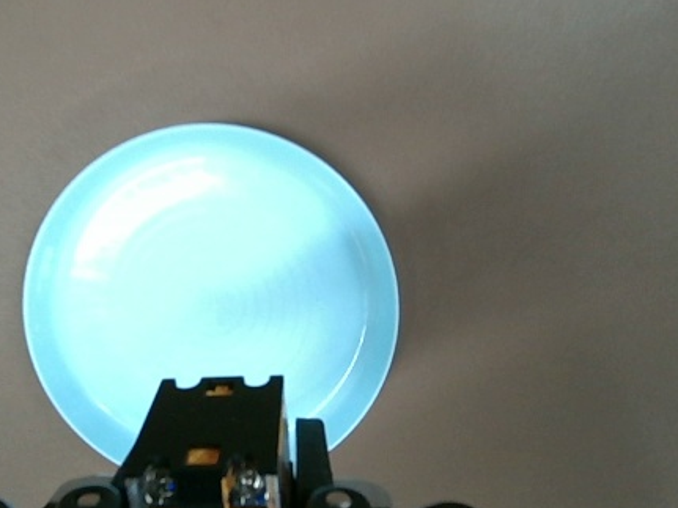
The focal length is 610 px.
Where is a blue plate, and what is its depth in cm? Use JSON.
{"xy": [208, 250], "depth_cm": 30.3}
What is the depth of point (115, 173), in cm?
29.3
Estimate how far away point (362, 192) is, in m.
0.307
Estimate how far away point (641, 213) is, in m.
0.308
